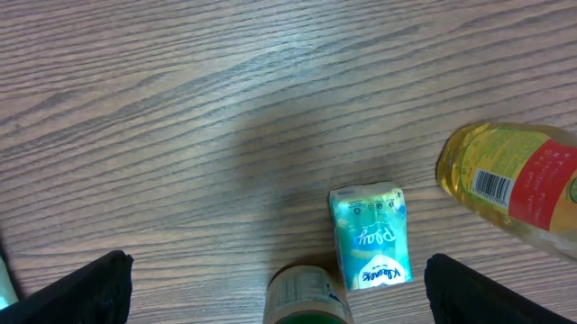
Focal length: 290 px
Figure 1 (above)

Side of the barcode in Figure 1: right.
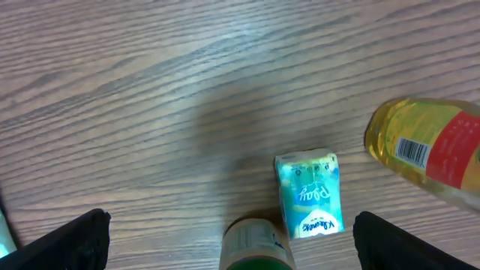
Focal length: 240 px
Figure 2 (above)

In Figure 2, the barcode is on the right.
